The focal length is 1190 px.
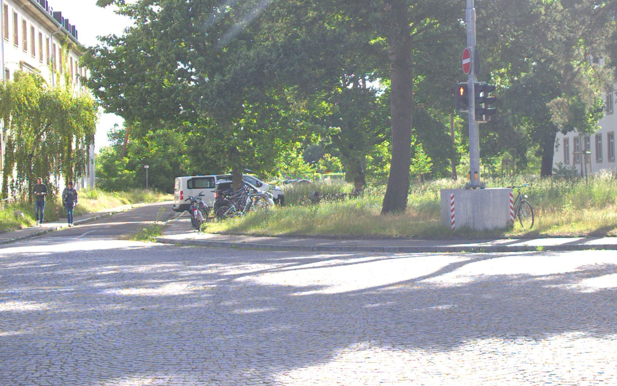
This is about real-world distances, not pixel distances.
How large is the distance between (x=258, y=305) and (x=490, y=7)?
16918 millimetres

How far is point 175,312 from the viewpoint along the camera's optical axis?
13566 mm

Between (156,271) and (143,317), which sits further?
(156,271)

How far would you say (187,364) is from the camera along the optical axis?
9.73 meters

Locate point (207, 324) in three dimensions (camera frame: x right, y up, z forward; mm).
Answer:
(-1049, -1353, 12420)

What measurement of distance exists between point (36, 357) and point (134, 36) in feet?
125

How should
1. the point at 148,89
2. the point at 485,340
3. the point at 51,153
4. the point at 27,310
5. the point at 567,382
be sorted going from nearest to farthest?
1. the point at 567,382
2. the point at 485,340
3. the point at 27,310
4. the point at 148,89
5. the point at 51,153

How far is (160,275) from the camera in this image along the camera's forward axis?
1891 cm

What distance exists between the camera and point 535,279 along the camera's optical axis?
16641mm

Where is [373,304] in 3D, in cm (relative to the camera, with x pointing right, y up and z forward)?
(77, -131, 1415)

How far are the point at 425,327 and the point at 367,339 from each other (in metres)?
0.94

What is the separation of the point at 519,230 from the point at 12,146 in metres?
39.6

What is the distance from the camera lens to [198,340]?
11.3 meters

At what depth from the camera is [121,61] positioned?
1828 inches

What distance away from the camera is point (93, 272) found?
64.6ft

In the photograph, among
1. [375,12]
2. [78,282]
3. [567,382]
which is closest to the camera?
[567,382]

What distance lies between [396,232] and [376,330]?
1587 cm

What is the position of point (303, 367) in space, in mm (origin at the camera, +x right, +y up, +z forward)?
(-42, -1376, 9501)

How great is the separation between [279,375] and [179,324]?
3.41 metres

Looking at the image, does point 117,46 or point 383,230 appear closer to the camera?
point 383,230

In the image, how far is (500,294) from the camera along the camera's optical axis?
1484 cm

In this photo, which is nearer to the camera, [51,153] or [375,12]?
[375,12]

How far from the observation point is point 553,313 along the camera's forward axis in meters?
12.8
